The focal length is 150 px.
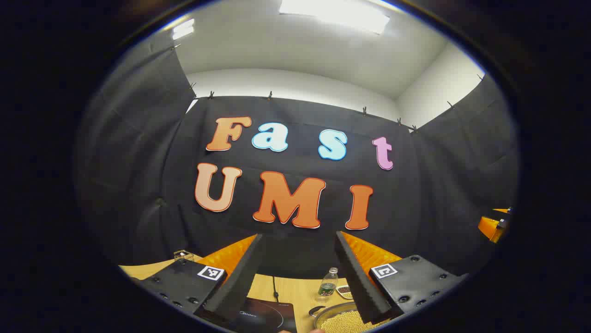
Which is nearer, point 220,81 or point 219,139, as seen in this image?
point 219,139

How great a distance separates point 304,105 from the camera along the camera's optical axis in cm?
102.1

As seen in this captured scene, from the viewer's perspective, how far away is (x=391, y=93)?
6.645 ft

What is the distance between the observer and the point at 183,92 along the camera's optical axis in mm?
854

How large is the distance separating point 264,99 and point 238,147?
50.7 centimetres

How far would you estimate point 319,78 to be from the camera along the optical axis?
1992 mm

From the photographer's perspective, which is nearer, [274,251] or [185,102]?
[274,251]

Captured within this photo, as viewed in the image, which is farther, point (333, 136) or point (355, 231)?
point (333, 136)

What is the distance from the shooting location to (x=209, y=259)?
0.249 feet

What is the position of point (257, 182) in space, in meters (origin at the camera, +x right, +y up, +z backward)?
(-0.206, -0.087, -0.767)

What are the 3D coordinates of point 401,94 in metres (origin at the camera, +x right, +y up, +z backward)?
(2.019, 1.623, -1.944)

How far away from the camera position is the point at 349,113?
40.14 inches

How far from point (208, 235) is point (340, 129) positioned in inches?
44.77

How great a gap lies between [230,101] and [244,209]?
0.96 meters

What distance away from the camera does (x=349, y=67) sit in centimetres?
173.0

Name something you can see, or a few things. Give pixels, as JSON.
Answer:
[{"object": "induction cooktop", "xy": [265, 317]}]

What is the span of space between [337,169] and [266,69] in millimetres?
2323

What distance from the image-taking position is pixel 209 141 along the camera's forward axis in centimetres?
86.4
